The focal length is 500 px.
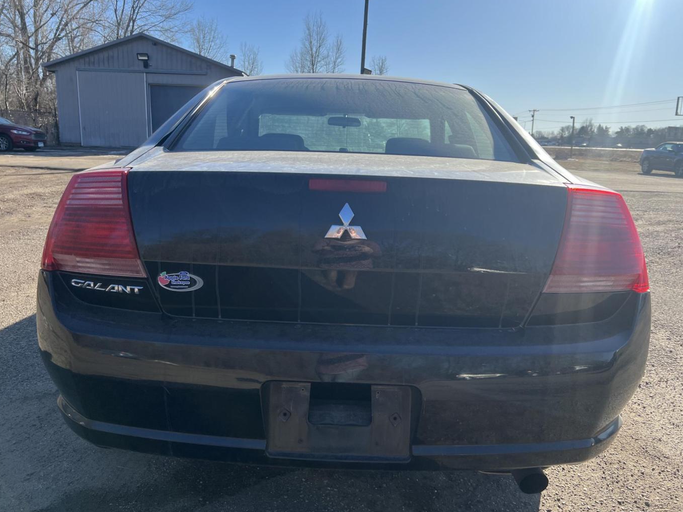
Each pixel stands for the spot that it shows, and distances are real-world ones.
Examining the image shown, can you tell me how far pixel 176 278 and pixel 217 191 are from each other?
28cm

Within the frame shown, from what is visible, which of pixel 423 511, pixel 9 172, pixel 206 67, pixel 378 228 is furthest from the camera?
pixel 206 67

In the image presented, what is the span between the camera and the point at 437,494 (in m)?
1.91

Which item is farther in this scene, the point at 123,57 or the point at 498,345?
the point at 123,57

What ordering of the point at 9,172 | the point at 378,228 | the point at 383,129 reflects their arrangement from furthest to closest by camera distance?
the point at 9,172, the point at 383,129, the point at 378,228

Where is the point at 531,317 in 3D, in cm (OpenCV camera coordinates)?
(55, 18, 146)

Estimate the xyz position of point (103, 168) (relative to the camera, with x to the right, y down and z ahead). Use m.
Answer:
(-0.79, -0.29, 1.64)

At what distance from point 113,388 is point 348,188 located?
89cm

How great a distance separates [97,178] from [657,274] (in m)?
5.50

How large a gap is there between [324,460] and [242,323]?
1.48ft

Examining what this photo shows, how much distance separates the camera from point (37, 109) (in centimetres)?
2526

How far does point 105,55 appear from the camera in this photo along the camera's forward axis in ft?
70.0

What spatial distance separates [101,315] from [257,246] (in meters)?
0.52

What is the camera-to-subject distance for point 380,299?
4.73 feet

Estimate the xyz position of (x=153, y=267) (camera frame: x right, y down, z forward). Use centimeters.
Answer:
(-55, 3, 144)

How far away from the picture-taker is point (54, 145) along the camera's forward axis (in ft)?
72.9

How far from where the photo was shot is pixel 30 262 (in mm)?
4667

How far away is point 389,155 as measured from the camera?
1.88 meters

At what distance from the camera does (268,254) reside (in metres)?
1.42

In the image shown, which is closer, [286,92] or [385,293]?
[385,293]

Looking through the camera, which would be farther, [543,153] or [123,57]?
[123,57]

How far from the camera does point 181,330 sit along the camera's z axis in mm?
1419

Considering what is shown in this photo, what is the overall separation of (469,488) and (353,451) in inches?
32.3
